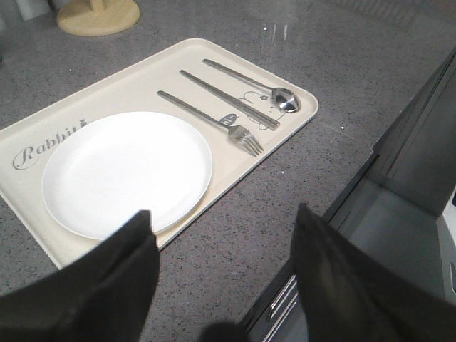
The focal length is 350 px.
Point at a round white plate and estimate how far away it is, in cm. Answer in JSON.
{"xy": [129, 163], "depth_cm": 41.3}
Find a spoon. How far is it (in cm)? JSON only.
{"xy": [287, 101], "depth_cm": 49.2}
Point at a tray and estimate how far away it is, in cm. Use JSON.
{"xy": [29, 140], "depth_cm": 44.0}
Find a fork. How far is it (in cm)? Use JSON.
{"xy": [239, 135], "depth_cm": 43.1}
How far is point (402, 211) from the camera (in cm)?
130.5
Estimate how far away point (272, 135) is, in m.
0.452
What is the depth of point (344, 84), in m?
0.526
